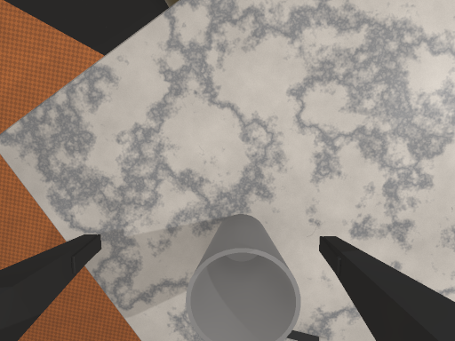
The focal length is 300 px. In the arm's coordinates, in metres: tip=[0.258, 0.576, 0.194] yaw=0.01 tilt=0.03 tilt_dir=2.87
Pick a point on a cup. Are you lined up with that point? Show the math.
Cup: at (243, 286)
Spot straight below the gripper: (223, 187)
Offset right in the image ≈ 0.019 m
Offset up in the image ≈ -0.077 m
Image right, in the arm's axes = (cos(yaw), sin(yaw)) = (cos(0.01), sin(0.01)) = (1.000, 0.010)
Image up, in the arm's axes = (-sin(yaw), cos(yaw)) = (-0.010, 1.000)
Move = offset right × image right + offset up × image up = 0.019 × (1.000, 0.010) + (-0.077) × (-0.010, 1.000) = (0.020, -0.077) m
Target = tip + move = (0.258, 0.576) + (0.020, -0.077) = (0.278, 0.499) m
Distance to move = √(0.020² + (-0.077)²) = 0.080 m
Lined up (within 0.02 m)? 0.080 ≥ 0.02, so no
